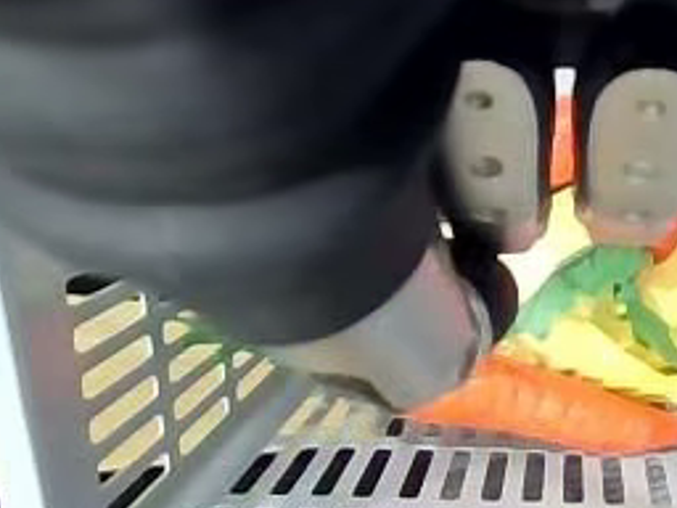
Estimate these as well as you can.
Query: So how far away from us is the spot at column 165, row 353 in this picture? Use centimetres.
Result: approximately 30.1 centimeters
Query: Checking: how far is the spot at column 54, row 316 from my camera right now? Use centimetres.
Result: approximately 24.7 centimeters
Query: Work out how far the spot at column 469, row 265 is from the camera's viewpoint. Use centimetres.
Result: approximately 11.1 centimeters
Query: I'd like to know which is nearer the camera: the spot at column 6, row 263 or the spot at column 638, row 212.
Result: the spot at column 638, row 212
Query: how far away is the spot at column 165, row 353 from the spot at column 54, row 316
Use centimetres.
Result: approximately 5.9 centimeters
